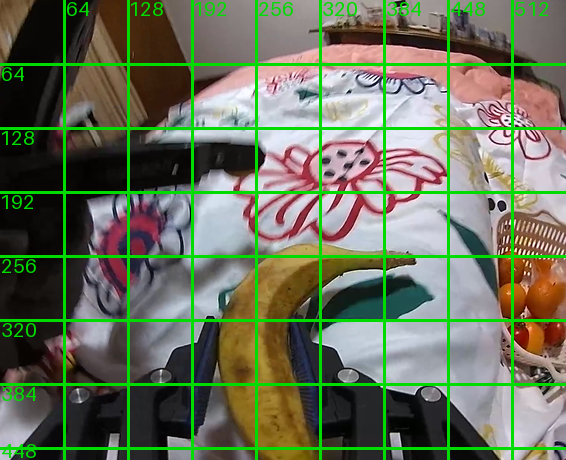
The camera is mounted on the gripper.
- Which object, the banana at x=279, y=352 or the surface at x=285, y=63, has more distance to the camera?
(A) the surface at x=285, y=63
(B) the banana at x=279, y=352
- A
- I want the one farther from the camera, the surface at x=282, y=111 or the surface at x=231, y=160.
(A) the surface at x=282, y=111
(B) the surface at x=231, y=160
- A
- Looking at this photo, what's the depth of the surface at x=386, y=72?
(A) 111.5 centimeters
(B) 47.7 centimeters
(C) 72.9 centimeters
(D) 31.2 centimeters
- B
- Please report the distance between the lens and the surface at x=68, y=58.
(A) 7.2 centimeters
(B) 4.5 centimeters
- A
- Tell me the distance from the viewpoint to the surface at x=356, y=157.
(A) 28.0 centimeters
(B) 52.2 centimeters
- A
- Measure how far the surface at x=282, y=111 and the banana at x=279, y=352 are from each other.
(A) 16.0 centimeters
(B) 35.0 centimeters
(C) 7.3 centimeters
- B
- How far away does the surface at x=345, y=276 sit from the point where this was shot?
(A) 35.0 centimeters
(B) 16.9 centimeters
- B
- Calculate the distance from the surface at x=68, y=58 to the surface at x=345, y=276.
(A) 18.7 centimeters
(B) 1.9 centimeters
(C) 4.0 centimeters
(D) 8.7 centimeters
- A
